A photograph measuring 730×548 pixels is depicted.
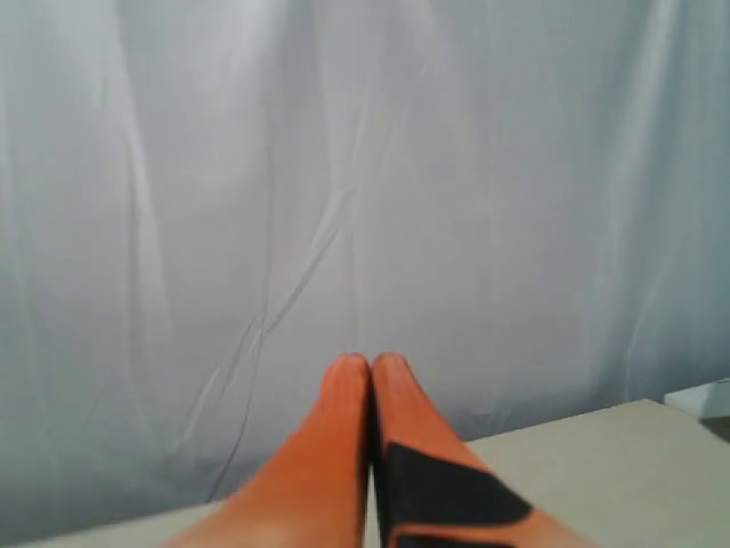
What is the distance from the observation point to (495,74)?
0.874 metres

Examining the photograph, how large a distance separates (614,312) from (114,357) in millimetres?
857

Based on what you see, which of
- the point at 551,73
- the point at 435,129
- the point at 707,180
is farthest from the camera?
the point at 707,180

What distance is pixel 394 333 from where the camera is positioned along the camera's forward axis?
0.871m

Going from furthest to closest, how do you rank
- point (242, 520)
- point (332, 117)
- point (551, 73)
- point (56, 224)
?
point (551, 73) → point (332, 117) → point (56, 224) → point (242, 520)

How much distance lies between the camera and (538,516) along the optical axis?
6.4 cm

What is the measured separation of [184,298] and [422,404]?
682 millimetres

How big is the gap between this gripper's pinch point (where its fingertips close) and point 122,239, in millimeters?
641

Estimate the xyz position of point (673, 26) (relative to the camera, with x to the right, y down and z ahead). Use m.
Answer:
(0.548, -0.392, 1.004)

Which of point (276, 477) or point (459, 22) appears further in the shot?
point (459, 22)

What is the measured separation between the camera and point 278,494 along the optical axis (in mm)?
69

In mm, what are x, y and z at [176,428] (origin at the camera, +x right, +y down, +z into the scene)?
(-251, 241, 756)

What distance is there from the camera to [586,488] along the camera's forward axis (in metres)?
0.775

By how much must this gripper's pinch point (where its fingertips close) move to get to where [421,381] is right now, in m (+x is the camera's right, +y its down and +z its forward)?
(0.091, 0.184, 0.788)

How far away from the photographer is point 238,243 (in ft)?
2.452

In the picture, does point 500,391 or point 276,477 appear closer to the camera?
point 276,477

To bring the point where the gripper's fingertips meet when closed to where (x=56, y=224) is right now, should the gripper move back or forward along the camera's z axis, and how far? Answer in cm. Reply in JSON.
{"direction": "forward", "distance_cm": 53.6}

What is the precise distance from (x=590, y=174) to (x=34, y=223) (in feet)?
2.763

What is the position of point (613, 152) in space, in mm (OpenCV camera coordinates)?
(437, -168, 992)

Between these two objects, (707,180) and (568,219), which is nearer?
(568,219)

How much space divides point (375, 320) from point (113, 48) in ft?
1.638

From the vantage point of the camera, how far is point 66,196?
654mm

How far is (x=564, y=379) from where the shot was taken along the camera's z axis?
103.7 centimetres

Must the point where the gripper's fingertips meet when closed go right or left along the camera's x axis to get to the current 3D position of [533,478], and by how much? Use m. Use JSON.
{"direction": "right", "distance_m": 0.237}

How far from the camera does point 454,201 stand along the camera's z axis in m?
0.879

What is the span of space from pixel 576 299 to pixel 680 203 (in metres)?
0.292

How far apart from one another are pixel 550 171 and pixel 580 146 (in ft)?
0.236
